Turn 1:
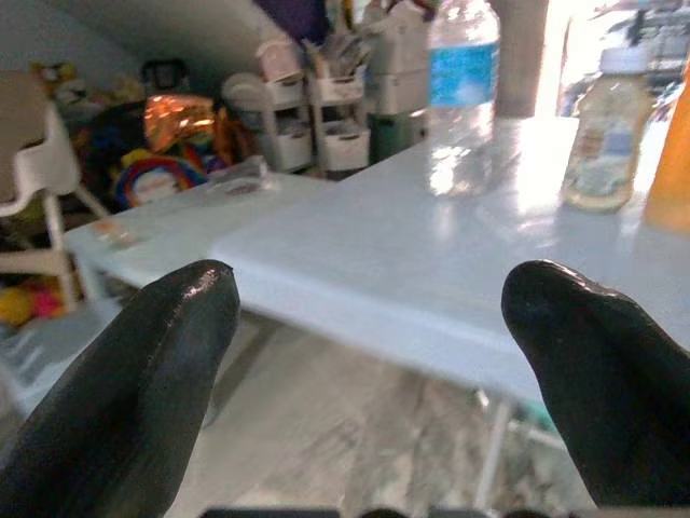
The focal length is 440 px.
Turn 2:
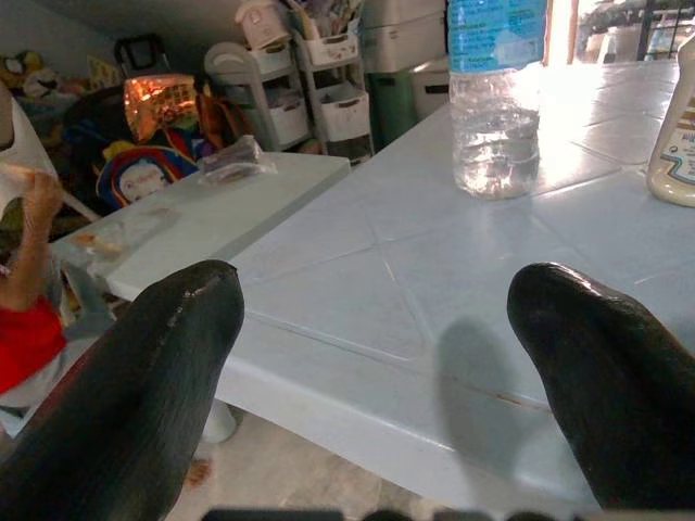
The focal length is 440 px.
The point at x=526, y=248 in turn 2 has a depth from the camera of 28.2 cm.
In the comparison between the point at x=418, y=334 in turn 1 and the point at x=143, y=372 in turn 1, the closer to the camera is the point at x=143, y=372 in turn 1.
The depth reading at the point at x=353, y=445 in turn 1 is 108.2 cm.
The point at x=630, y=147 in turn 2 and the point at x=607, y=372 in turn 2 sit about 41.7 cm from each other.
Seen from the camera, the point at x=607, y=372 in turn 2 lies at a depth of 6.9 cm.
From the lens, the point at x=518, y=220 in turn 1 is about 40.9 cm away.
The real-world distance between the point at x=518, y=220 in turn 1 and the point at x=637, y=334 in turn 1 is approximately 36.1 cm.
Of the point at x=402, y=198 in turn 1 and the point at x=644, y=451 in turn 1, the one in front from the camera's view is the point at x=644, y=451 in turn 1.
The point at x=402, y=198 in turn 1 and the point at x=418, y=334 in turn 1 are 24.0 cm apart.
